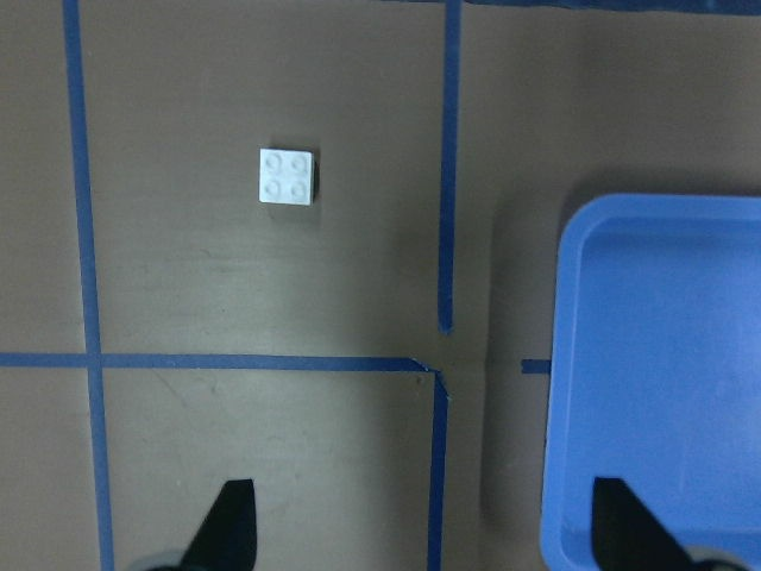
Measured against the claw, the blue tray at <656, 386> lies right.
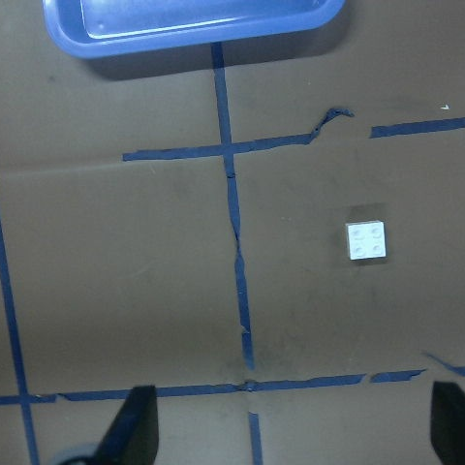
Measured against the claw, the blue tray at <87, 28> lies left.
